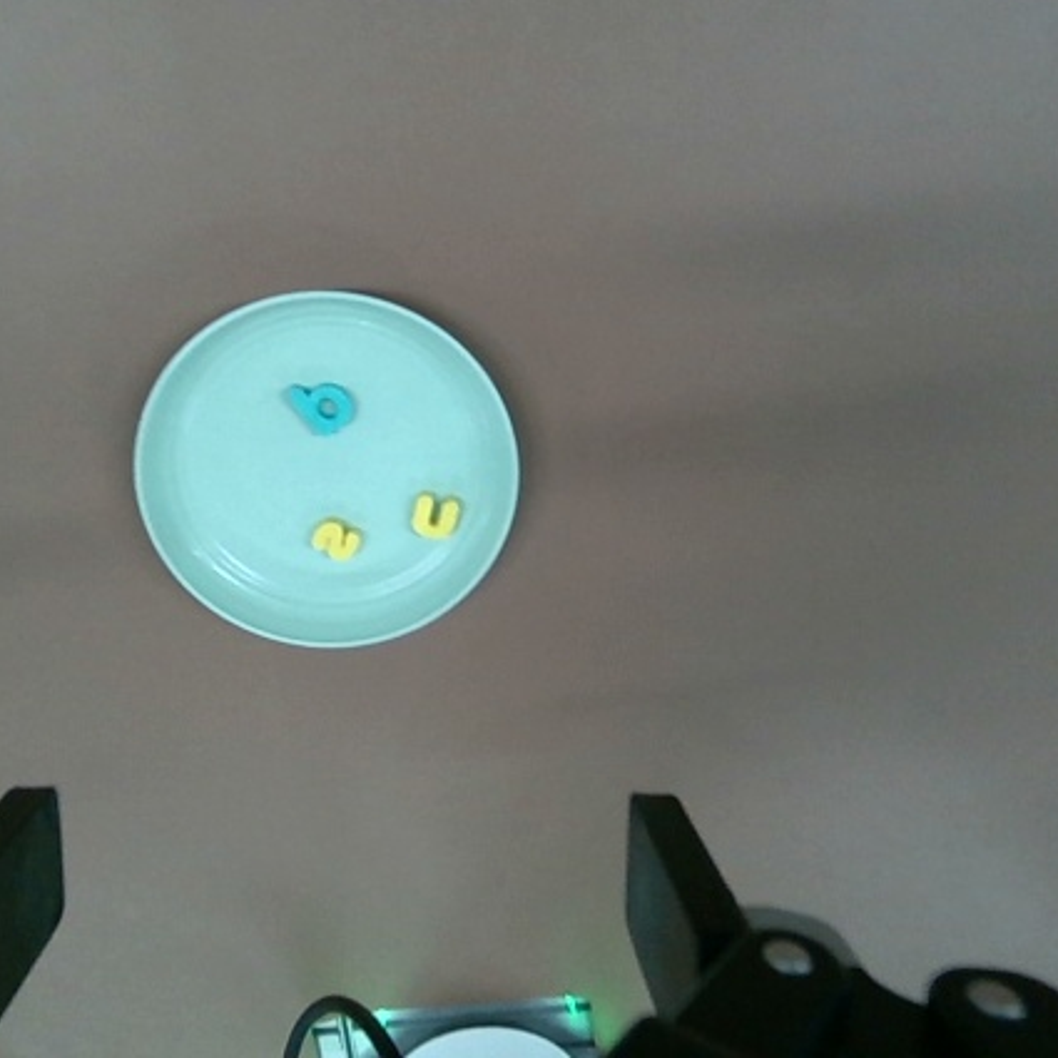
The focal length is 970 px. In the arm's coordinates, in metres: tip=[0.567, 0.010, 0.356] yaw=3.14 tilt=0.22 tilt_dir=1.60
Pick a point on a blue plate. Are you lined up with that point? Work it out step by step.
Blue plate: pixel (329, 466)
Spot straight below the gripper: (382, 352)
Offset right in the image ≈ -0.029 m
Offset up in the image ≈ -0.063 m
Image right, in the arm's axes = (cos(yaw), sin(yaw)) = (cos(3.14), sin(3.14)) = (-1.000, 0.002)
Image up, in the arm's axes = (-sin(yaw), cos(yaw)) = (-0.002, -1.000)
Move = offset right * image right + offset up * image up = -0.029 * (-1.000, 0.002) + (-0.063) * (-0.002, -1.000) = (0.029, 0.063) m
Target = tip + move = (0.567, 0.010) + (0.029, 0.063) = (0.596, 0.073) m
Distance to move = sqrt(0.029^2 + 0.063^2) = 0.069 m
Lined up (within 0.02 m)? 0.069 >= 0.02, so no
